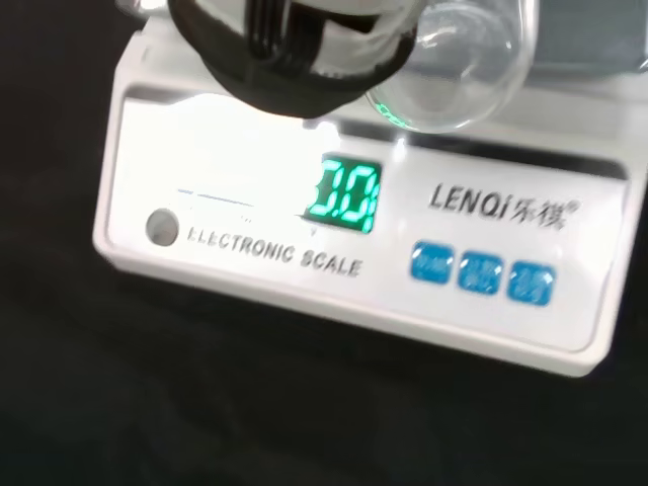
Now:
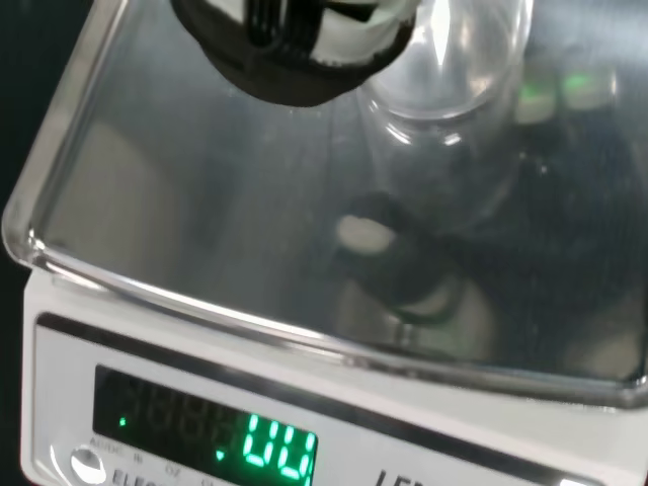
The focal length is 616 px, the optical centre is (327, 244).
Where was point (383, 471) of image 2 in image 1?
[439, 184]
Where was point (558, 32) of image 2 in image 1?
out of view
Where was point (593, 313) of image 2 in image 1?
[612, 23]
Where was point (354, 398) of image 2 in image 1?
[416, 123]
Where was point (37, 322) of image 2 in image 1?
[126, 95]
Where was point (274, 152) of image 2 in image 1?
out of view
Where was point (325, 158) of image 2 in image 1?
out of view
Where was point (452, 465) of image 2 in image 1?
[499, 168]
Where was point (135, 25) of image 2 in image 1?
out of view
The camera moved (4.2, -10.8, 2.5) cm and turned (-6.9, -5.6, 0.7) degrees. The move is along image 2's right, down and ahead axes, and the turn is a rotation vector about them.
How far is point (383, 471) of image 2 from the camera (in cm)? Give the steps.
Same point in image 1: (439, 184)
Lens distortion: small
With the camera's turn undone = (439, 184) rotated by (6.9, 5.6, -0.7) degrees = (504, 104)
Shift in y = 104 - 471 = -367 px
Pixels from centre = 104 - 244 = -140 px
Depth = (focal length * move down - pixels from centre * move ahead) / shift = (616 * (-10.8) - (-140) * 2.5) / (-367) = (-6652.8 - (-350)) / (-367) = -6302.8 / (-367) = 17.2 cm
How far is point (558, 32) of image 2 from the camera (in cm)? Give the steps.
Same point in image 1: out of view, so can't triangulate
Depth ≈ 17.3 cm
